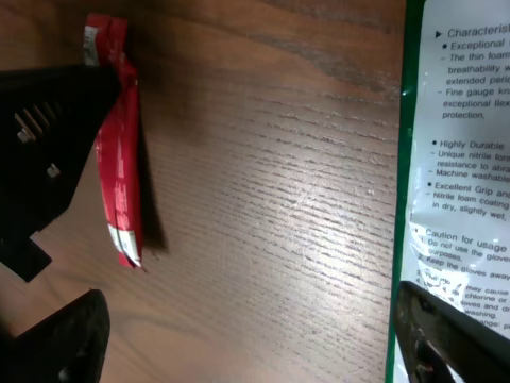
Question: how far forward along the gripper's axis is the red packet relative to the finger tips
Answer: Only counting the approach direction, the red packet is forward of the fingertip plane by 0.126 m.

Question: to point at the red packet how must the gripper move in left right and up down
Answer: In the plane at right angles to the fingers, the tool must move to align with the red packet by 0.073 m to the left and 0.074 m up.

